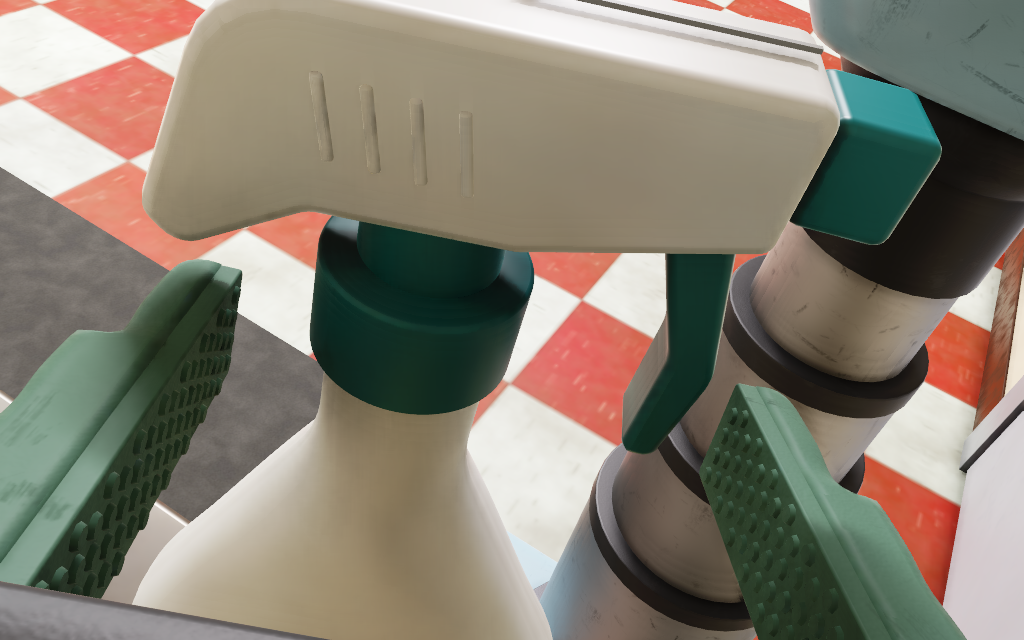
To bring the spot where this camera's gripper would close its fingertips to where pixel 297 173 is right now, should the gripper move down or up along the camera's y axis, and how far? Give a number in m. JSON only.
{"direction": "up", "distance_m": 0.028}

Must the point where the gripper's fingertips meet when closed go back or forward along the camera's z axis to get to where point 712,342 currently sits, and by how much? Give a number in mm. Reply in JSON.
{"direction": "back", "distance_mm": 23}

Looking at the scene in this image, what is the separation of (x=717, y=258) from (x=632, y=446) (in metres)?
0.04

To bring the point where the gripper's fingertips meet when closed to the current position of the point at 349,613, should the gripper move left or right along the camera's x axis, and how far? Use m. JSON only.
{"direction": "left", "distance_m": 0.026}

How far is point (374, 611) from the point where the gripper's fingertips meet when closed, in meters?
0.05

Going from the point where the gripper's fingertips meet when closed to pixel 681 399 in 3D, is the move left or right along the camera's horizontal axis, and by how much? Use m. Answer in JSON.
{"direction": "right", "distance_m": 0.031}

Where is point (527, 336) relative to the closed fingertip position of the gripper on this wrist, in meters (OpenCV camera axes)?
(0.034, 0.022, 1.526)

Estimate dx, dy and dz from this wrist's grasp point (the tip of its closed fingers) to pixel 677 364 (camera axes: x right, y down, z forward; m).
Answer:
(0.030, -0.003, -0.020)

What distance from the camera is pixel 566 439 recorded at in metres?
1.51

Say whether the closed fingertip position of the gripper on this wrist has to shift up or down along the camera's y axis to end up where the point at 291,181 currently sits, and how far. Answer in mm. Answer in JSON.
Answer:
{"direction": "up", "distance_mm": 28}

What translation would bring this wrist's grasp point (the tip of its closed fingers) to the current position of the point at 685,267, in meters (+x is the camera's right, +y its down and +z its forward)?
(0.028, -0.017, -0.032)

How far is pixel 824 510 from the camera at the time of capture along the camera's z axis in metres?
0.12

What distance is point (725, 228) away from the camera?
0.360 feet

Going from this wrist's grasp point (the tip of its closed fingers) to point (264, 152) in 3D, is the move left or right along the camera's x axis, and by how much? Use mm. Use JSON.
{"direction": "left", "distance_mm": 26}

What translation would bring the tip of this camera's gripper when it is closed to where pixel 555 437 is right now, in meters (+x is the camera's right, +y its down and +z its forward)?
(0.079, 0.192, 1.358)

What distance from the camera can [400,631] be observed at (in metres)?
0.17

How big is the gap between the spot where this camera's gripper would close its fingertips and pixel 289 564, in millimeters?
52

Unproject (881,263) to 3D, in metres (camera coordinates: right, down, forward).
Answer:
(0.178, -0.027, 0.425)
